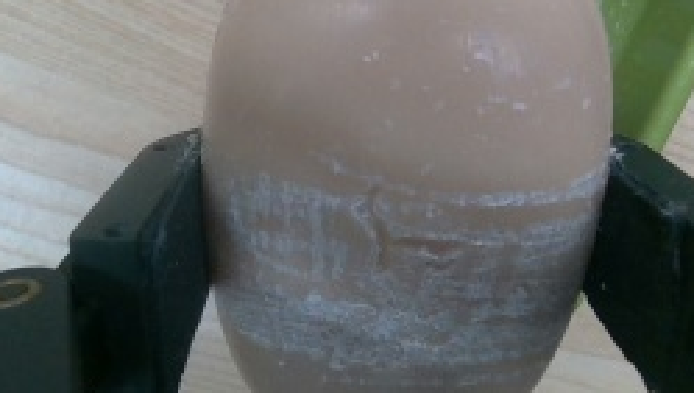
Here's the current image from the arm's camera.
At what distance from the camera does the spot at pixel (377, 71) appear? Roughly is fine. 7 centimeters
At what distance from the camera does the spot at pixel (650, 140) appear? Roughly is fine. 14 centimeters
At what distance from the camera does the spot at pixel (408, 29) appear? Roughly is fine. 7 centimeters
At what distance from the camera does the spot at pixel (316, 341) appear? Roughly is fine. 8 centimeters
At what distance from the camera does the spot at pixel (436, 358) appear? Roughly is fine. 8 centimeters
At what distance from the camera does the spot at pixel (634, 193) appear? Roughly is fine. 8 centimeters
